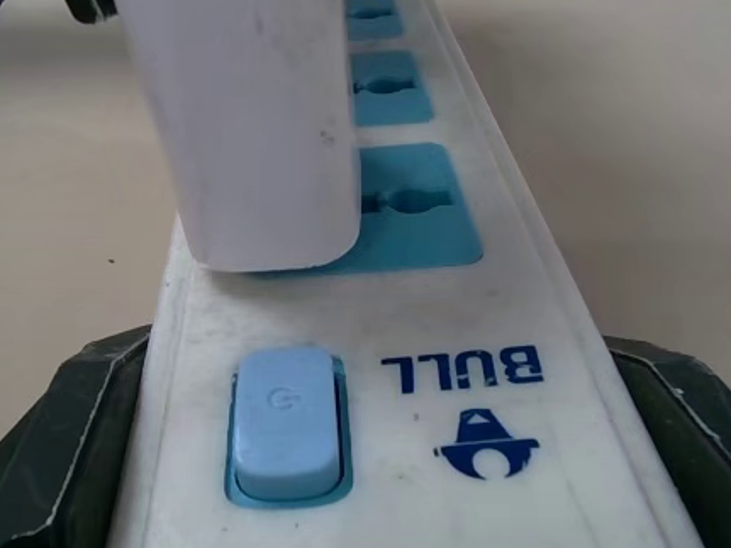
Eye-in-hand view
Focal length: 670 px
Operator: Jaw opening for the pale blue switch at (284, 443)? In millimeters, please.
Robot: roughly 11 mm
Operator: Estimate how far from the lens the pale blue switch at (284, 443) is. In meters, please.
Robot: It's 0.066 m away.
